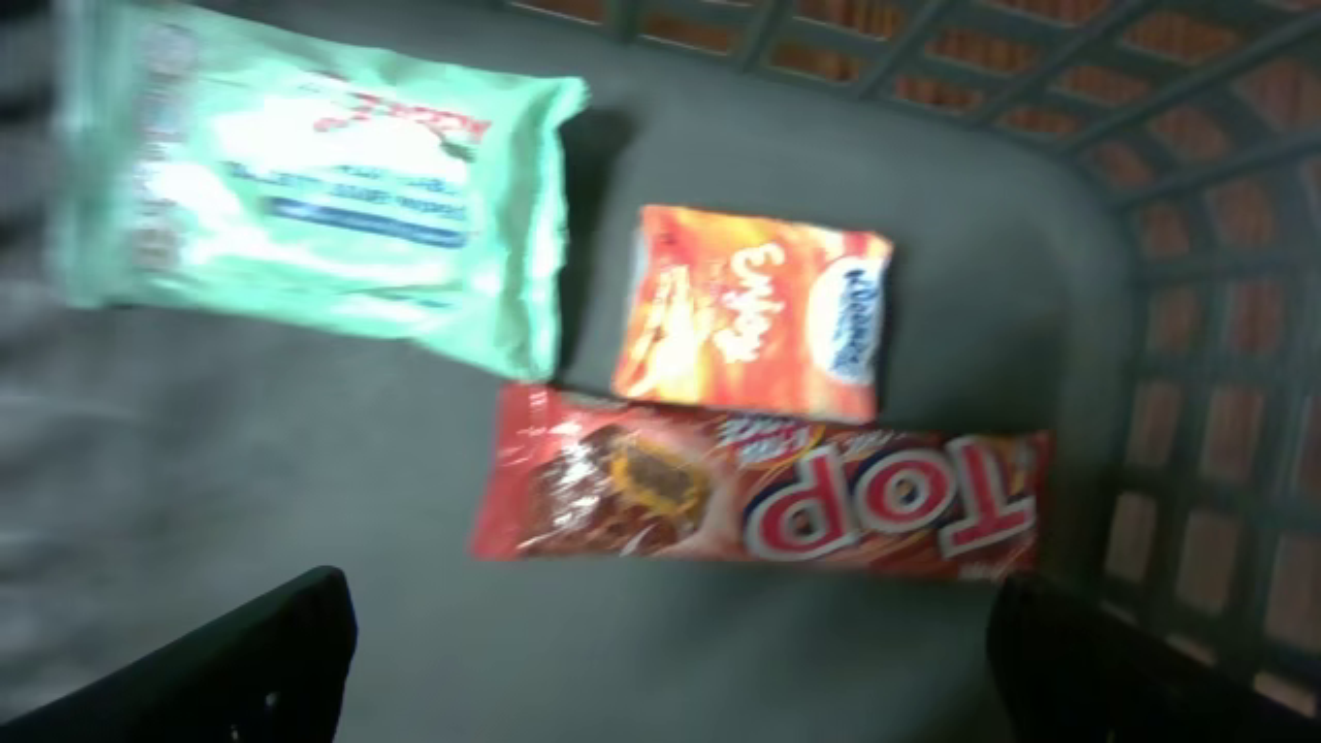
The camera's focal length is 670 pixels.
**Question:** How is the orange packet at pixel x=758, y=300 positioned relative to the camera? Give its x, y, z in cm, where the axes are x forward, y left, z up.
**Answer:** (18.0, -2.5, 1.9)

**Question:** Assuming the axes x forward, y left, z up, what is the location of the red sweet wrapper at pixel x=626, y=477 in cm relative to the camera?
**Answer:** (19.1, 1.1, -3.0)

